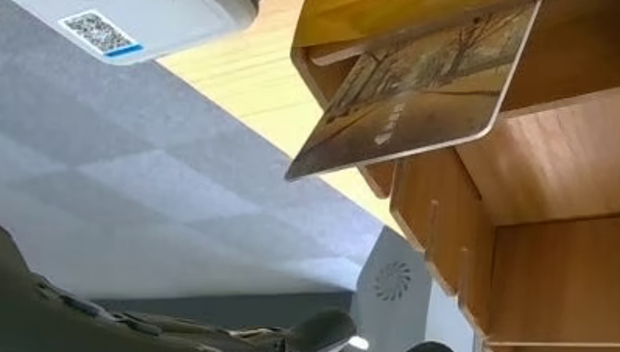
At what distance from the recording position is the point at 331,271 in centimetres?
328.3

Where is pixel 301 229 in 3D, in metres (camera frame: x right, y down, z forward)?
(-0.022, 0.225, 2.811)

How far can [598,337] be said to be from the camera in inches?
8.60

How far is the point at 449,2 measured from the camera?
6.51 inches

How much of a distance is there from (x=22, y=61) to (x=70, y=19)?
74.56 inches

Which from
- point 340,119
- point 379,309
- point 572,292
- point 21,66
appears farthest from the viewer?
point 21,66

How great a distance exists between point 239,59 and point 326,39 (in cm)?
14.1

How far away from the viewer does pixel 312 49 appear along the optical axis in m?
0.197

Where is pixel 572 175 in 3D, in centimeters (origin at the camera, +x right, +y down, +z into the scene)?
(9.6, 0.0, 23.4)

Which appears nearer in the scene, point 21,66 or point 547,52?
point 547,52

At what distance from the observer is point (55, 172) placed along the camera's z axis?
2.739 metres

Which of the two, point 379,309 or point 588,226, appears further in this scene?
point 379,309

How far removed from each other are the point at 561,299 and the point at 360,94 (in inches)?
4.89

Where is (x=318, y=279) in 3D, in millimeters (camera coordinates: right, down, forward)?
(57, 526, 3413)

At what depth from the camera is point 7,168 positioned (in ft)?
9.233

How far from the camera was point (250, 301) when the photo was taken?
360.8 centimetres

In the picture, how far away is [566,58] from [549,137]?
0.218 feet

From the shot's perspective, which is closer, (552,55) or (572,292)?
(552,55)

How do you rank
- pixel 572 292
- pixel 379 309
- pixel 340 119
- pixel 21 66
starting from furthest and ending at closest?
pixel 21 66
pixel 379 309
pixel 572 292
pixel 340 119

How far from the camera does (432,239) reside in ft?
0.767

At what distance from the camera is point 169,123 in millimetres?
2179

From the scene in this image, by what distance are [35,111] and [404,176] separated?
7.382 ft

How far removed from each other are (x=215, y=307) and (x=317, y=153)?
363.7 centimetres
